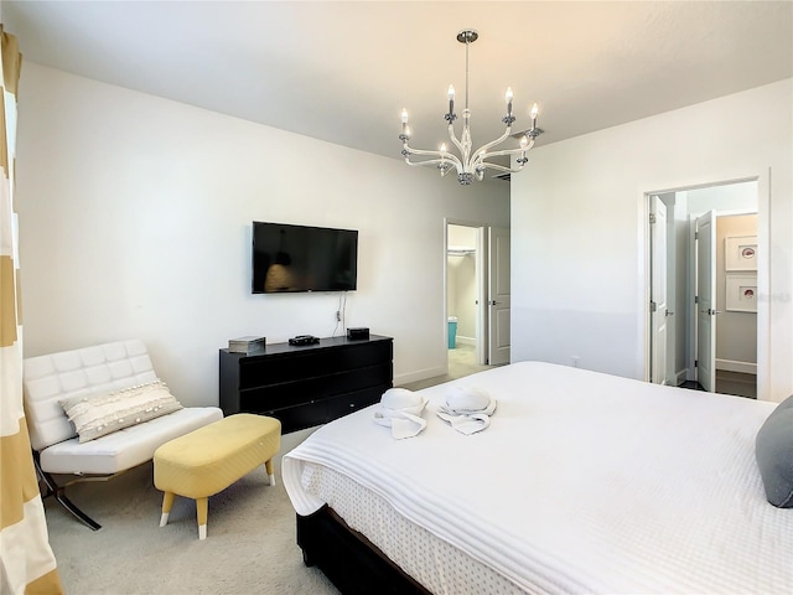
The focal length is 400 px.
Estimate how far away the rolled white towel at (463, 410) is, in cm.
176.2
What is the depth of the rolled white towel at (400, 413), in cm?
172.2
